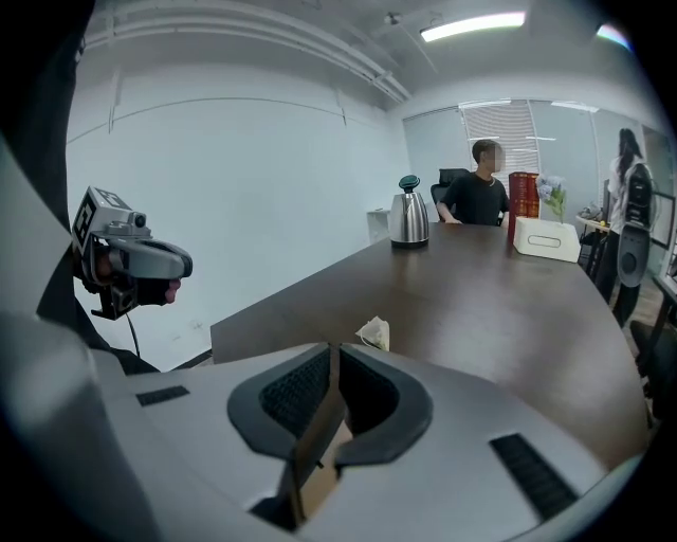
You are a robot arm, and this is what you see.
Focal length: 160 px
Of the kettle near (409, 220) and the tea bag near (373, 332), the camera is closer to the tea bag.
Looking at the point at (420, 289) and the point at (313, 299), the one further back is the point at (313, 299).
The camera is separated from the point at (428, 284) by 347 mm.
The point at (362, 203) has a depth from the camera of 2178 mm.
In the real scene, the tea bag near (373, 332) and the kettle near (409, 220) are separated by 456 mm, point to point.
The camera sees the point at (401, 164) at a depth of 2552 mm.
